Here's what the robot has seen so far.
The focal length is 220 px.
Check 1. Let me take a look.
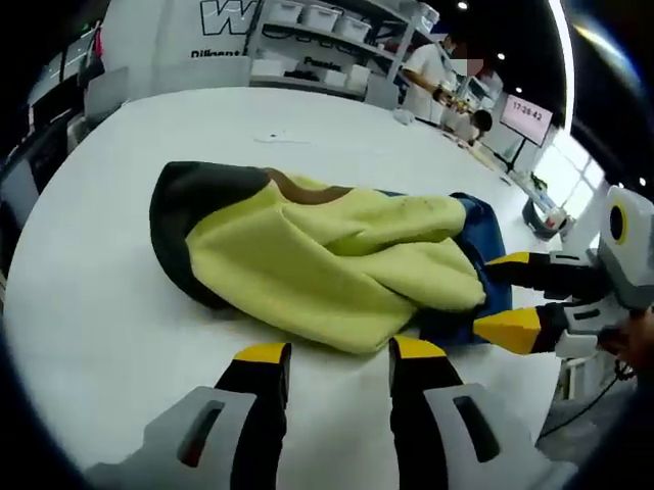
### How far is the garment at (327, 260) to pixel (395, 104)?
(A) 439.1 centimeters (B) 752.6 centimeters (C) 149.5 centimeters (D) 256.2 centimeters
(D) 256.2 centimeters

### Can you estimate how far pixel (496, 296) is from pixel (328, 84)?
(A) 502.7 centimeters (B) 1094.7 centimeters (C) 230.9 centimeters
(C) 230.9 centimeters

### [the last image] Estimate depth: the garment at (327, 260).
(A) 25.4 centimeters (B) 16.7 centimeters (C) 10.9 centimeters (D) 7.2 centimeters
(C) 10.9 centimeters

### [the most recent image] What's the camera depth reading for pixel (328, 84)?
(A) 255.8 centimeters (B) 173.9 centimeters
(B) 173.9 centimeters

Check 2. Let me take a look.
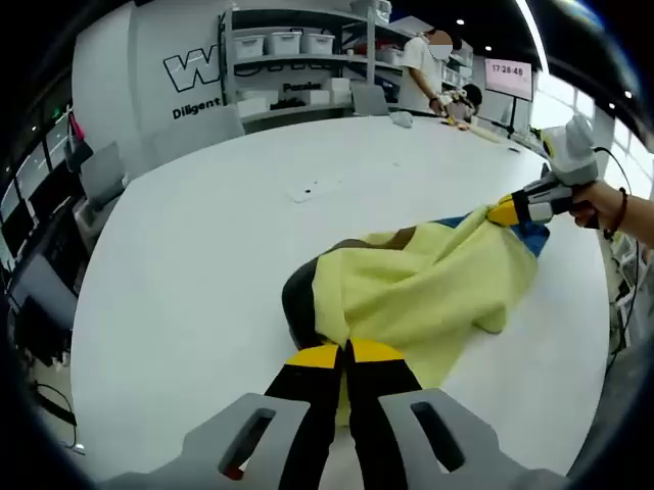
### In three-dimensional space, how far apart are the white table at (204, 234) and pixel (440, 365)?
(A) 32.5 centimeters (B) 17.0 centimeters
(A) 32.5 centimeters

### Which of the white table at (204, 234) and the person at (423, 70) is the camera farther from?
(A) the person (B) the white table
(A) the person

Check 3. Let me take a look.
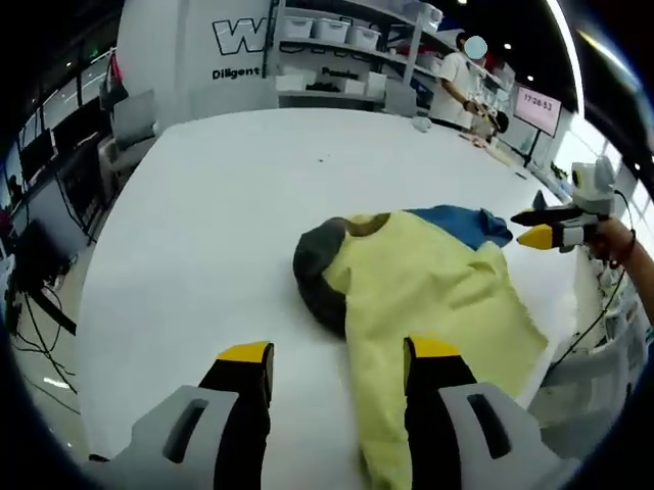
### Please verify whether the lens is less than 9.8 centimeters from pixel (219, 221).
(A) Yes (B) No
(B) No

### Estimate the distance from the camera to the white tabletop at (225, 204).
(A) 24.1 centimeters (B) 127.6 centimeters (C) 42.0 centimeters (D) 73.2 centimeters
(A) 24.1 centimeters

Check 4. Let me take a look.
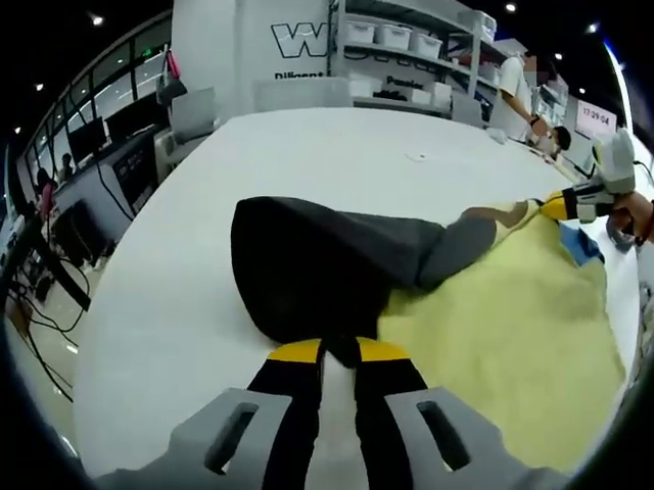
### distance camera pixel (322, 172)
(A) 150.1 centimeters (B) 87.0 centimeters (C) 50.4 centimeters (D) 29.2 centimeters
(D) 29.2 centimeters

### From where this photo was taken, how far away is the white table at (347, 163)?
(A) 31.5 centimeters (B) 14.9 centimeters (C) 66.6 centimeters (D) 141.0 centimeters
(A) 31.5 centimeters

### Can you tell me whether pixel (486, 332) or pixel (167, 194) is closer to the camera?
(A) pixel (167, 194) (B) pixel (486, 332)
(B) pixel (486, 332)

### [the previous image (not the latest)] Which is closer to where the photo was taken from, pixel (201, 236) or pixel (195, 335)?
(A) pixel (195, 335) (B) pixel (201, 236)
(A) pixel (195, 335)

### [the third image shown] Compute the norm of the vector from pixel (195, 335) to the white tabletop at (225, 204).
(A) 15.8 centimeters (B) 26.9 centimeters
(A) 15.8 centimeters

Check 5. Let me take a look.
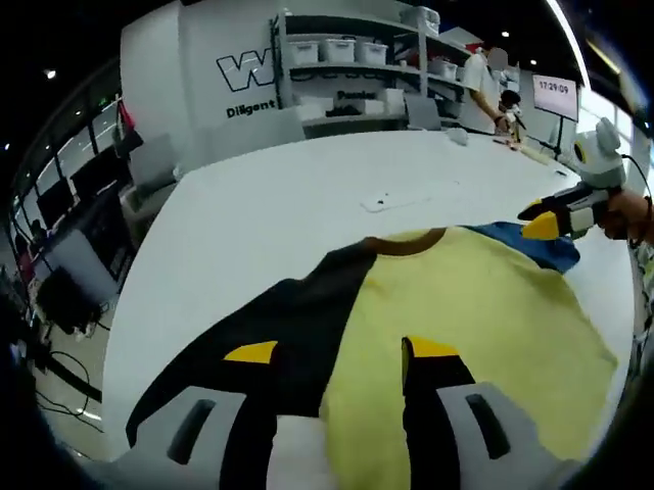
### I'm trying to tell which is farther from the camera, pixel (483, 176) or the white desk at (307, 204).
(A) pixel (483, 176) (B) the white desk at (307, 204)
(A) pixel (483, 176)

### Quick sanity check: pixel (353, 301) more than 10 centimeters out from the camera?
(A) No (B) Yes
(B) Yes

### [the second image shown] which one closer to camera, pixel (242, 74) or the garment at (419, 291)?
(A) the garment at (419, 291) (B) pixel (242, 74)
(A) the garment at (419, 291)

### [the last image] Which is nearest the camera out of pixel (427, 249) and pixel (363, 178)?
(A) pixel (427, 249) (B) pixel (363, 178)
(A) pixel (427, 249)

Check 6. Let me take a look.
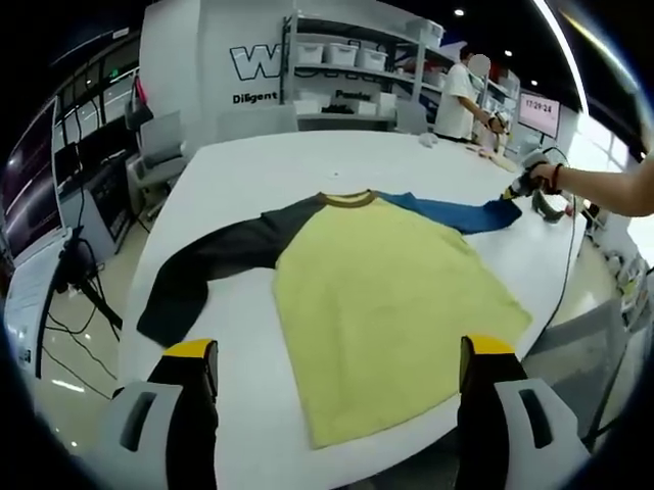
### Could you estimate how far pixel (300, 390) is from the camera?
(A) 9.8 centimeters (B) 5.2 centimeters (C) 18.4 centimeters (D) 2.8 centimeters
(C) 18.4 centimeters

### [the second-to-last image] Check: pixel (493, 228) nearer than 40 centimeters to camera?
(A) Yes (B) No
(A) Yes

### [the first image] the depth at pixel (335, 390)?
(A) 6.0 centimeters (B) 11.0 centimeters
(B) 11.0 centimeters

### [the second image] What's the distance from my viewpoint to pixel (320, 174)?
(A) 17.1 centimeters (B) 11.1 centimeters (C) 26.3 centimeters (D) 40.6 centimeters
(D) 40.6 centimeters

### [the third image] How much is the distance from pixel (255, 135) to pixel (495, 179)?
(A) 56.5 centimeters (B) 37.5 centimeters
(A) 56.5 centimeters

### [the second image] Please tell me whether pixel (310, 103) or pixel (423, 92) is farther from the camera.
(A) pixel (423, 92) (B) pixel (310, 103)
(B) pixel (310, 103)

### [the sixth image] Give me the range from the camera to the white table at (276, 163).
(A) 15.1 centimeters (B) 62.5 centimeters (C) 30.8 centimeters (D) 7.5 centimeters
(B) 62.5 centimeters

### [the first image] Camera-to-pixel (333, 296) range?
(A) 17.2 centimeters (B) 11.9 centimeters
(B) 11.9 centimeters

